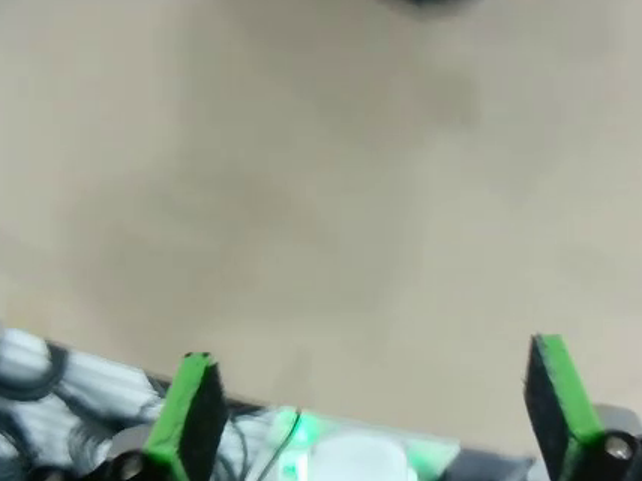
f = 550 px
### Of the surface at 335,447 and the surface at 63,81, which sits deeper in the scene?
The surface at 335,447

### I need to know which of the surface at 405,366 and the surface at 384,218 is farther from the camera.
The surface at 405,366

### Estimate how far from the lens the surface at 210,306 is. Measure in cm. A rough figure will do. Spell it out.
Thirty-five centimetres

### Tell me if the surface at 321,304 is beyond 10 centimetres from the camera. Return a boolean.
True

